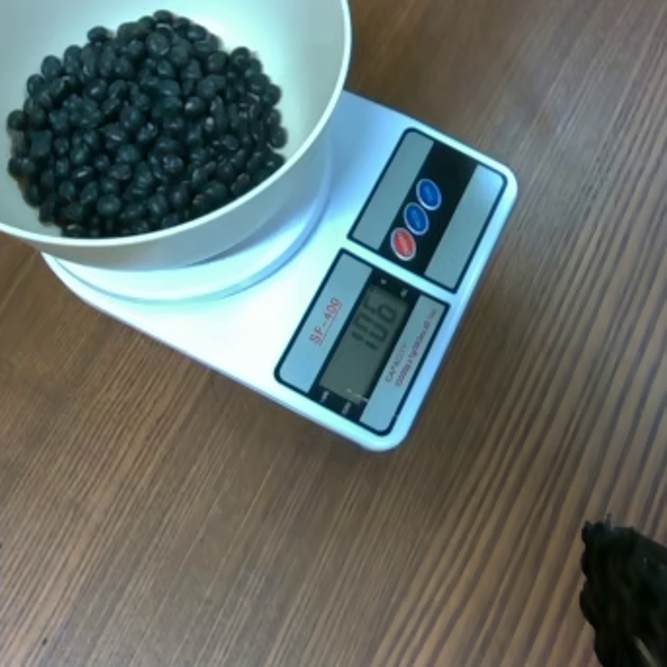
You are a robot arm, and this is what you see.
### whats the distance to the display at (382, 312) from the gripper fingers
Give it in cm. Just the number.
20

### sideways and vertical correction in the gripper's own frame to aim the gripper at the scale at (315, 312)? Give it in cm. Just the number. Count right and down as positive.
[1, 4]

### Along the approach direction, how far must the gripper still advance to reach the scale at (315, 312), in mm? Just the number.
183

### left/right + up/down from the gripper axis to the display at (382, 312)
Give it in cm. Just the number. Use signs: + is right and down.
[4, 5]

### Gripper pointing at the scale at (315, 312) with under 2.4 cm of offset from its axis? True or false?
false

